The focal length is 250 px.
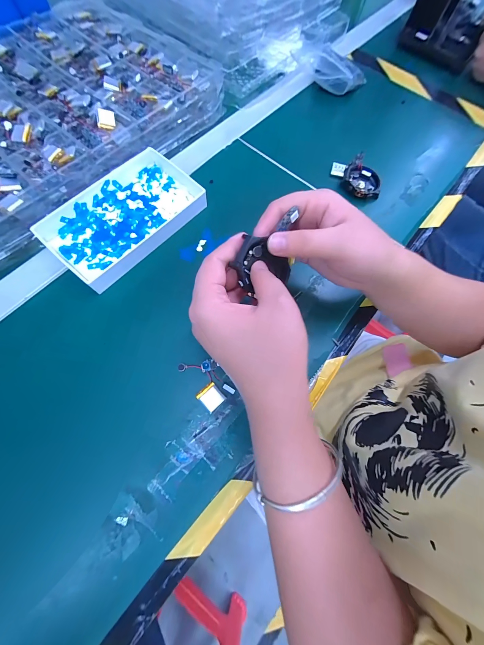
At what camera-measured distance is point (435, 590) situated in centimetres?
13.3

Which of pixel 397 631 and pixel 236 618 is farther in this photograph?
pixel 236 618

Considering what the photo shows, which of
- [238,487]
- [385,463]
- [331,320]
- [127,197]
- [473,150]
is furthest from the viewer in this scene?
[473,150]

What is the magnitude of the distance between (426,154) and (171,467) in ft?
1.87

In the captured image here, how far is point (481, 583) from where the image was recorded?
0.12m

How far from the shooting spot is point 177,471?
0.739ft

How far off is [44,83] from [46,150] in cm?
13.5

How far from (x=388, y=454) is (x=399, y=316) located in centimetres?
13.8

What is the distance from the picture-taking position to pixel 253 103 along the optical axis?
0.39 metres

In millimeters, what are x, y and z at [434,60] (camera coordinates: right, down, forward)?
(346, -472, 446)

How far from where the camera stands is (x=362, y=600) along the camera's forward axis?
0.14m

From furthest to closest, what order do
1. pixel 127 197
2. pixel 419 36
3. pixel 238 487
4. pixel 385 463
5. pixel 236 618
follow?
pixel 236 618, pixel 419 36, pixel 127 197, pixel 238 487, pixel 385 463

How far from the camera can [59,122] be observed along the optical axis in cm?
31.2

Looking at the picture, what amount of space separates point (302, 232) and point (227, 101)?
34.7 cm

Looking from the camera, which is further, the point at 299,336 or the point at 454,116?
the point at 454,116

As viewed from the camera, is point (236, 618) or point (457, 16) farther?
point (236, 618)

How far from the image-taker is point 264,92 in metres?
0.40

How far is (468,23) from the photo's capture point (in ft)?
1.48

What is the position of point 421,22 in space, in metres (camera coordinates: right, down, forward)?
(0.376, -0.629, 0.521)

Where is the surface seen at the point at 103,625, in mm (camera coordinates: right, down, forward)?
(-110, 241, 197)

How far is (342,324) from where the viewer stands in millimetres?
280

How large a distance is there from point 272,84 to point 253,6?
0.09 m

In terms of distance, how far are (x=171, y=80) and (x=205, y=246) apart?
0.803ft
